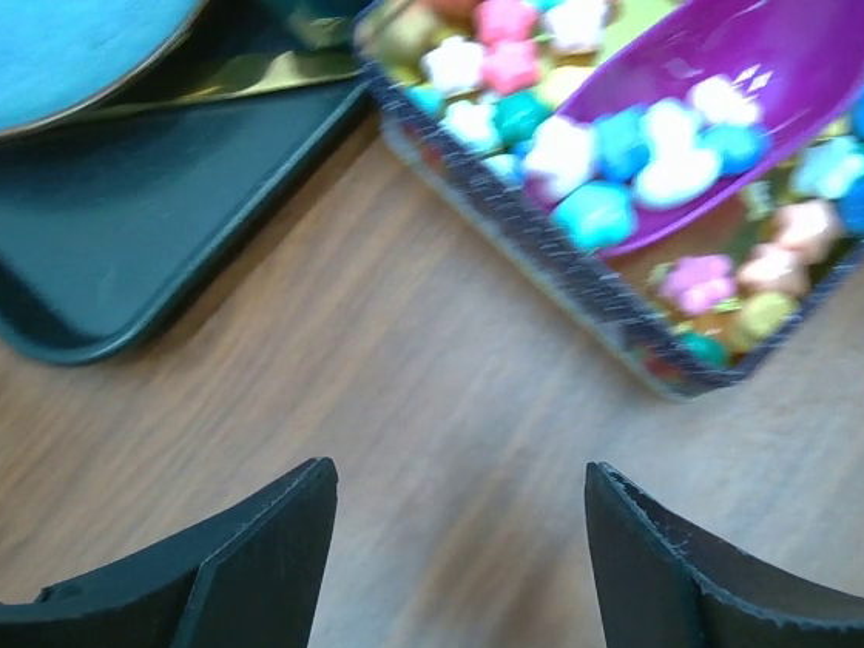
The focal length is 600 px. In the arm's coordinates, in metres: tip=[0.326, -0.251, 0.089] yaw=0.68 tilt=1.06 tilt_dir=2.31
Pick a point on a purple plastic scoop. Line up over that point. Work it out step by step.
Purple plastic scoop: pixel (803, 54)
Where the gripper would land: (487, 484)
Error right in the image ~ 0.106 m
Error up in the image ~ 0.136 m
Image right, in the arm's axes = (cos(yaw), sin(yaw)) = (cos(0.68), sin(0.68)) = (0.778, 0.629)
Image up, in the arm's axes = (-sin(yaw), cos(yaw)) = (-0.629, 0.778)
Move = error right * image right + error up * image up = 0.106 * (0.778, 0.629) + 0.136 * (-0.629, 0.778) = (-0.003, 0.172) m
New position = tip + move = (0.326, -0.251) + (-0.003, 0.172) = (0.323, -0.079) m
Distance to move = sqrt((-0.003)**2 + 0.172**2) = 0.172 m
Already lined up (within 0.02 m)? 0.172 >= 0.02, so no
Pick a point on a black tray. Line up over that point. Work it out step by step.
Black tray: pixel (114, 215)
Where the gripper would land: (487, 484)
Error right in the image ~ -0.155 m
Error up in the image ~ 0.109 m
Image right, in the arm's axes = (cos(yaw), sin(yaw)) = (cos(0.68), sin(0.68)) = (0.778, 0.629)
Image up, in the arm's axes = (-sin(yaw), cos(yaw)) = (-0.629, 0.778)
Move = error right * image right + error up * image up = -0.155 * (0.778, 0.629) + 0.109 * (-0.629, 0.778) = (-0.189, -0.013) m
New position = tip + move = (0.326, -0.251) + (-0.189, -0.013) = (0.137, -0.264) m
Distance to move = sqrt((-0.189)**2 + (-0.013)**2) = 0.189 m
Already lined up (within 0.02 m)? 0.189 >= 0.02, so no
